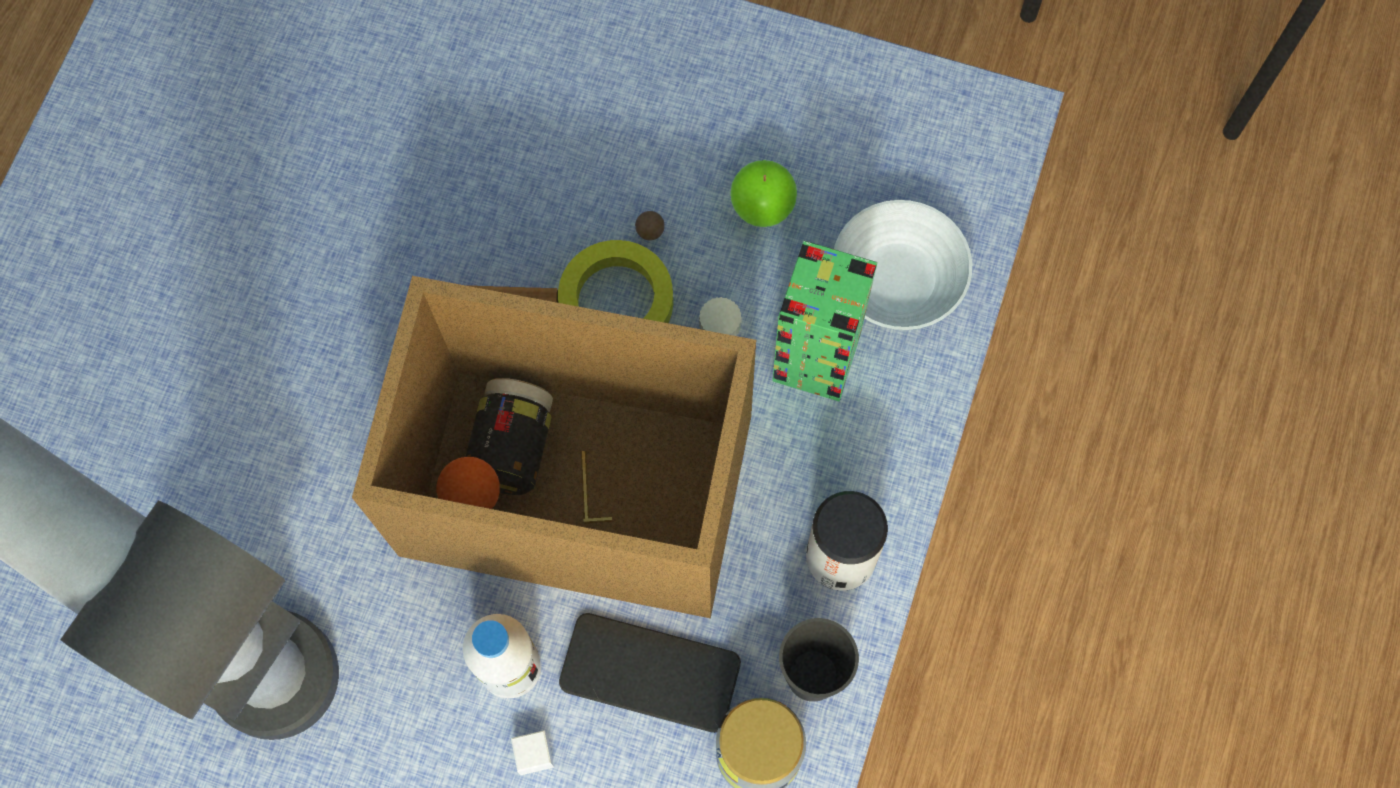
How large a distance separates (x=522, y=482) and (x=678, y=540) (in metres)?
0.158

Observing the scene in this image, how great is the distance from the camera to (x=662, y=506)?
163.3cm

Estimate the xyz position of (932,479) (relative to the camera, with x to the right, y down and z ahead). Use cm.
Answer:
(22.2, 8.2, 164.2)

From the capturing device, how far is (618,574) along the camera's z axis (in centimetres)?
149.4

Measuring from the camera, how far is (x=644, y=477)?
1642mm

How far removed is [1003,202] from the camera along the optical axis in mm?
1731

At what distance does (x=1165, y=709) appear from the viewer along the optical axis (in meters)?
2.488

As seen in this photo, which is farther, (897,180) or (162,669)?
(897,180)

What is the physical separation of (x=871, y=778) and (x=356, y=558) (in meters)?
1.087

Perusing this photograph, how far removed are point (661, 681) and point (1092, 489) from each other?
119.7cm

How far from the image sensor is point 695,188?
173.9 centimetres

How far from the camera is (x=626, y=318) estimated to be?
146.1cm

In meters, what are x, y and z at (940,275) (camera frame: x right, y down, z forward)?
(0.237, -0.117, 1.699)

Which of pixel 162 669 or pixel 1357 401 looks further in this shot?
pixel 1357 401

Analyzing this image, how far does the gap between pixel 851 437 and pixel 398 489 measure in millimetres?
436

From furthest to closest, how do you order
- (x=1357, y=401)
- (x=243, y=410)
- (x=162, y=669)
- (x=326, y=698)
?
1. (x=1357, y=401)
2. (x=243, y=410)
3. (x=326, y=698)
4. (x=162, y=669)

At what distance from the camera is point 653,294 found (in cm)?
170.4

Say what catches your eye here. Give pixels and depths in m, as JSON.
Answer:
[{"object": "bowl", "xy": [909, 262], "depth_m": 1.707}, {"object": "cup", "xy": [818, 659], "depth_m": 1.586}]
